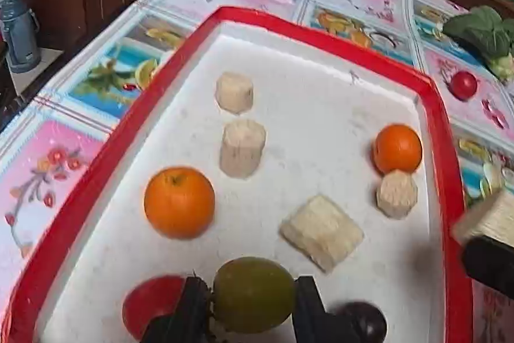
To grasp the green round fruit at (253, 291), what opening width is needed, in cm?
2.5 cm
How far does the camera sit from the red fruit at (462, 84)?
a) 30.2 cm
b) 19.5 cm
a)
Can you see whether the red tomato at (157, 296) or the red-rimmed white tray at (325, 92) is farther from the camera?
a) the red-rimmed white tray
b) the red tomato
a)
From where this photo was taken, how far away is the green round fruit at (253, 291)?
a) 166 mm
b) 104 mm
b)
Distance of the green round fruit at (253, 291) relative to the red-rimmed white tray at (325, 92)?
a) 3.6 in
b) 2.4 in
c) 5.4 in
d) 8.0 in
d)
